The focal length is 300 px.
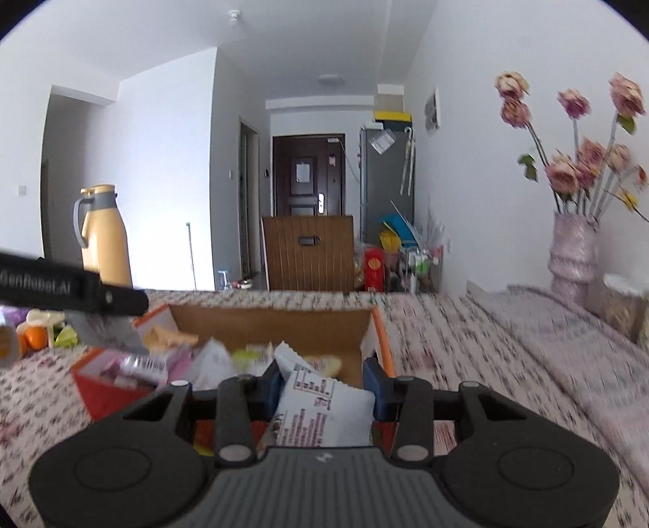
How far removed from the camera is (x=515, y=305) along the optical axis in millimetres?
588

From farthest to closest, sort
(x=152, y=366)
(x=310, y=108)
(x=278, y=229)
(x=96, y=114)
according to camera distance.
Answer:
(x=310, y=108), (x=96, y=114), (x=278, y=229), (x=152, y=366)

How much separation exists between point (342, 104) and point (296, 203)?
174.5 cm

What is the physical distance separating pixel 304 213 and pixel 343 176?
0.865 meters

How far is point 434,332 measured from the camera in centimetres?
50.3

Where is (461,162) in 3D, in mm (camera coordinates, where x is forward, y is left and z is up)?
(1515, -789, 764)

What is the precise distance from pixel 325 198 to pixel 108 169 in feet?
10.597

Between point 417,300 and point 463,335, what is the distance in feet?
0.666

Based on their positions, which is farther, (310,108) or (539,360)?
(310,108)

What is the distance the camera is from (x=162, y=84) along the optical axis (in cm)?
226.2

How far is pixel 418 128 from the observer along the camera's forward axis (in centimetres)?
245.3

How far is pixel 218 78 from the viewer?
7.697 ft

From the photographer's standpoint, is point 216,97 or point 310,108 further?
point 310,108

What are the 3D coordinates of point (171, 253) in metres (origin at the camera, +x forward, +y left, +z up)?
(2.777, 1.572, 0.411)

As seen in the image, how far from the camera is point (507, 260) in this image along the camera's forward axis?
42.05 inches

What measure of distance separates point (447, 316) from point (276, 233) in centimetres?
84.5

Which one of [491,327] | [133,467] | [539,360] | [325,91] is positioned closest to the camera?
[133,467]

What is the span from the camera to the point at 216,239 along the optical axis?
9.342 feet

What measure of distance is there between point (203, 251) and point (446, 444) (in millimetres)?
2890

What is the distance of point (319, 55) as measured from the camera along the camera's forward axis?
254.4 cm

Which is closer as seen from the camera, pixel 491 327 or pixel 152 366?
pixel 152 366

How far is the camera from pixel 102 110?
2329mm

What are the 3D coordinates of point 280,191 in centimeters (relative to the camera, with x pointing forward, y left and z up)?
(464.8, 73.7, 163.6)
